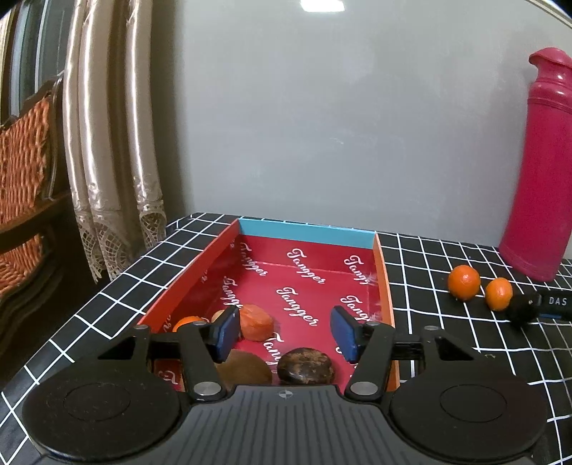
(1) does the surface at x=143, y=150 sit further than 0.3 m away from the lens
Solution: Yes.
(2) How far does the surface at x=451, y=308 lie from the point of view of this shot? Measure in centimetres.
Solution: 26.0 cm.
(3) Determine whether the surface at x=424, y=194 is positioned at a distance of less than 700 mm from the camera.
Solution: Yes.
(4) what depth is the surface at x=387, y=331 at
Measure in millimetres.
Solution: 92 mm.
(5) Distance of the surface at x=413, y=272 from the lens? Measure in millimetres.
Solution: 326 mm.
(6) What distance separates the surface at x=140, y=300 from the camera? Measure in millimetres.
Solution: 269 mm.
